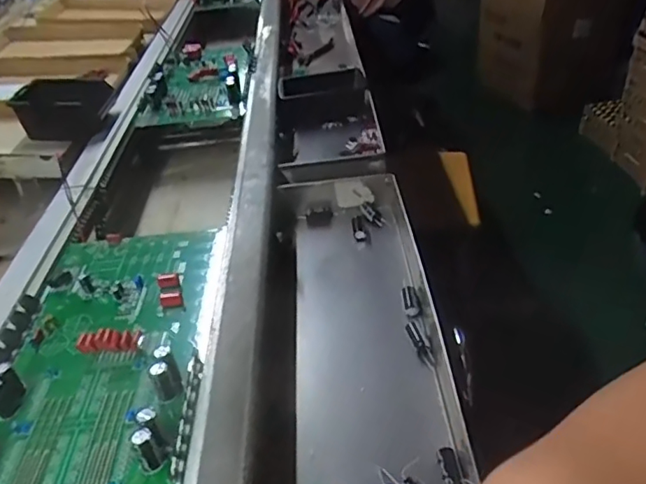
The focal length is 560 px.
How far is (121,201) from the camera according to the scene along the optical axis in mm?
895

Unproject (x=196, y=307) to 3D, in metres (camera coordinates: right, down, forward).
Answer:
(-0.121, 0.063, 0.536)

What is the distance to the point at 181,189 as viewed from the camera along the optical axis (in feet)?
3.047

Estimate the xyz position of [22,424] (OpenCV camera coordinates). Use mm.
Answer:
(-241, 146, 450)

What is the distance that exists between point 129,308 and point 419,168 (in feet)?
4.139

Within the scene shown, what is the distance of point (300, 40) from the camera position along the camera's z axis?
123.2cm

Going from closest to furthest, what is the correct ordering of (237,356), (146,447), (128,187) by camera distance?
(146,447), (237,356), (128,187)

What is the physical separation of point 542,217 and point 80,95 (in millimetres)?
1517

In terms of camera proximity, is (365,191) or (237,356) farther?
(365,191)

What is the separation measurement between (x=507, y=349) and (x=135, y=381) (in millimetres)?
1456

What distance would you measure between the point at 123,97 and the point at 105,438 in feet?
2.166

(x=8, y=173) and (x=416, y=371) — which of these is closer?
(x=416, y=371)

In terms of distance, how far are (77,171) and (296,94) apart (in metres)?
0.359

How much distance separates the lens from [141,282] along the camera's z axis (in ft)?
1.890

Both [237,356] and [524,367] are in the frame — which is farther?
[524,367]

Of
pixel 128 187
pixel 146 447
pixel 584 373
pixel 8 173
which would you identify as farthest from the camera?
pixel 584 373

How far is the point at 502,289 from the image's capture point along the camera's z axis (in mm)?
1603

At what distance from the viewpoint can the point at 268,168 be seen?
724 mm

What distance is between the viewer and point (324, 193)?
718 millimetres

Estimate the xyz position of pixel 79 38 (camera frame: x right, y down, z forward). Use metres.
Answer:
(-0.535, -0.446, 1.231)

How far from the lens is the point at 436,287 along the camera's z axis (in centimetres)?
171.8

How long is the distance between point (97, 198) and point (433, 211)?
1166 millimetres

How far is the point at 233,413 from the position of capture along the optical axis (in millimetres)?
422
